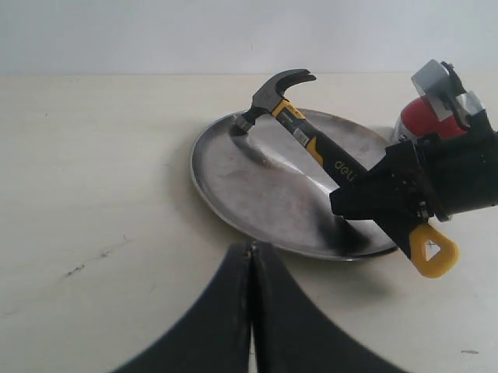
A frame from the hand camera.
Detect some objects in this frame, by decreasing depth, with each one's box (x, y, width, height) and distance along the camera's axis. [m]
1. red can: [392, 97, 73, 45], 0.469 m
2. gray round plate: [190, 109, 206, 151], 0.410 m

